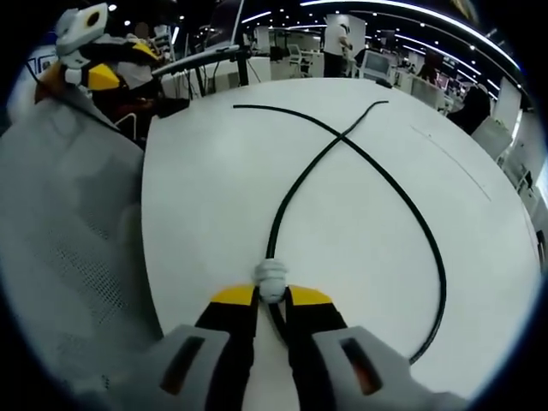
Is the spot at pixel (422,191) more in the foreground than the gland at (271,279)?
Answer: no
between the spot at pixel (241,166) and the spot at pixel (370,247) which is further from camera
Answer: spot at pixel (241,166)
Depth reading at the spot at pixel (315,172) (centimetres)? Number only.
Answer: 21.0
Which of these two is further from the camera: the spot at pixel (190,165), the spot at pixel (350,104)?
Answer: spot at pixel (350,104)
Compute the depth of the spot at pixel (175,119) in camera coordinates. Answer in centimetres. Number only.
Answer: 35.6
